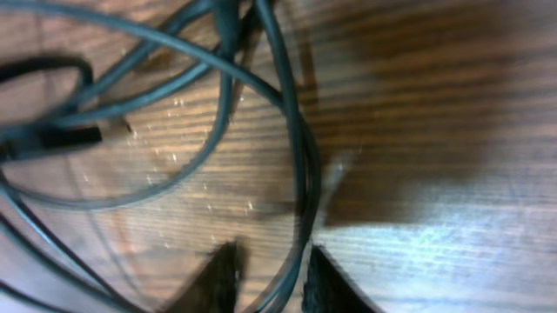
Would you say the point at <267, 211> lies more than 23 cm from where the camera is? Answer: No.
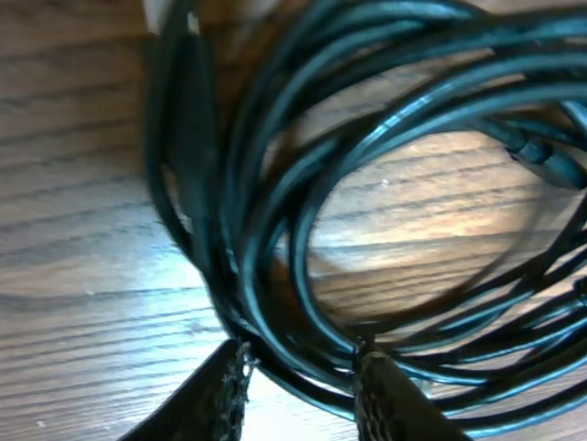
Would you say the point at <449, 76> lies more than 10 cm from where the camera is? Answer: No.
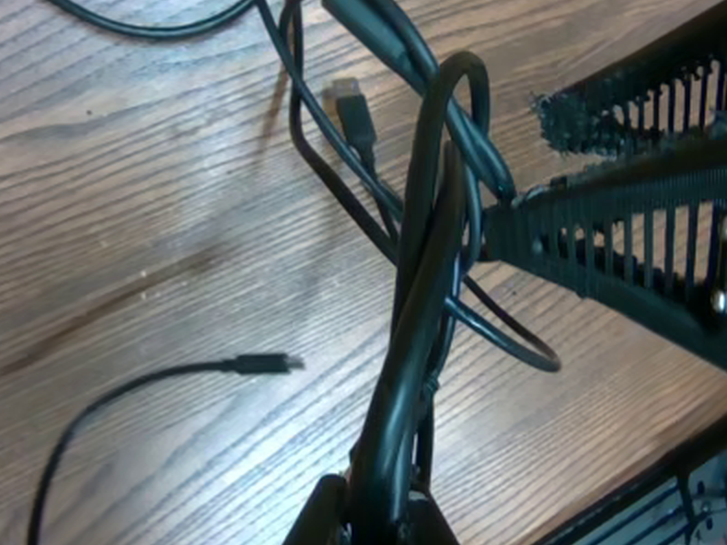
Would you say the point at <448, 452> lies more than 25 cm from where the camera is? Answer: Yes.
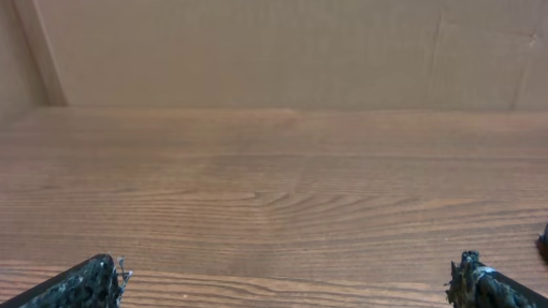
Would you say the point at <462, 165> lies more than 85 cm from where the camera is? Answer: No.
